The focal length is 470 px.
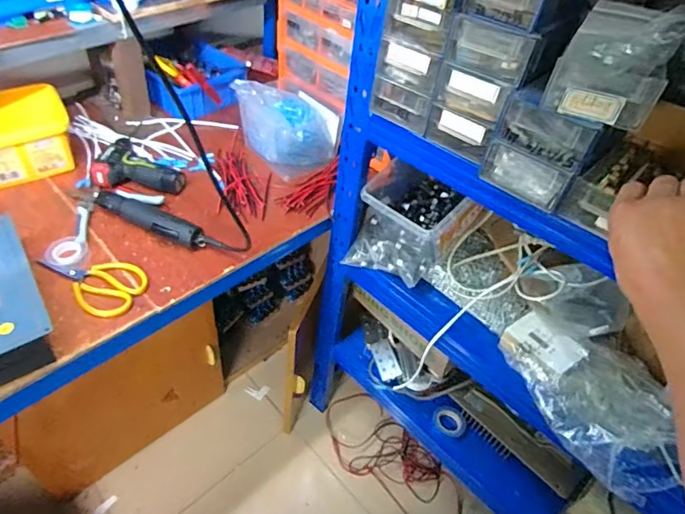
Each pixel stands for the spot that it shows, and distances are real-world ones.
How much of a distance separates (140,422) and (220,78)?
33.80 inches

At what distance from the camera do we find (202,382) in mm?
1197

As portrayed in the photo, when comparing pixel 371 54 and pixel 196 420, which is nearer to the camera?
pixel 371 54

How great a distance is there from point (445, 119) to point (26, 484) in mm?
1230

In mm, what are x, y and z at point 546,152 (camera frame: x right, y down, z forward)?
(216, -112, 540)

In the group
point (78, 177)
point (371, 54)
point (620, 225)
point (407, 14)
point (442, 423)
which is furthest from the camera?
point (442, 423)

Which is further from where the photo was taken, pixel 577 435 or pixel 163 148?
pixel 163 148

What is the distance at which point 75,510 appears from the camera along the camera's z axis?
1065 mm

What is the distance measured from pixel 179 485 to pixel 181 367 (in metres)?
0.295

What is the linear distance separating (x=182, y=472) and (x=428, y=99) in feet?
3.429

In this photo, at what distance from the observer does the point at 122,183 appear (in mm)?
858

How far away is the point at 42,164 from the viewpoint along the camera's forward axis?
2.744ft

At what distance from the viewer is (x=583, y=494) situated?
0.859 m

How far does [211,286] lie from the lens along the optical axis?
2.422 ft

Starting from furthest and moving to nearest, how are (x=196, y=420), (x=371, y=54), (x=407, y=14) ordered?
1. (x=196, y=420)
2. (x=371, y=54)
3. (x=407, y=14)

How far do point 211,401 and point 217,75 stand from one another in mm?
851

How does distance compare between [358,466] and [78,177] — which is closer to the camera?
[78,177]

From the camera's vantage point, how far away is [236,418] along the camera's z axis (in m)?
1.280

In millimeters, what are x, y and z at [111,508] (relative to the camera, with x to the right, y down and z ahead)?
(-550, 598, 1074)

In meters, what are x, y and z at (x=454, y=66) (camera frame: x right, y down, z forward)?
(0.129, -0.224, 0.578)

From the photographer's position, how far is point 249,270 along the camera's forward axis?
2.643 ft

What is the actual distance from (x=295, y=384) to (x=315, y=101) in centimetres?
64.7

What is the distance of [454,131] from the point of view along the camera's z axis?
2.050 feet
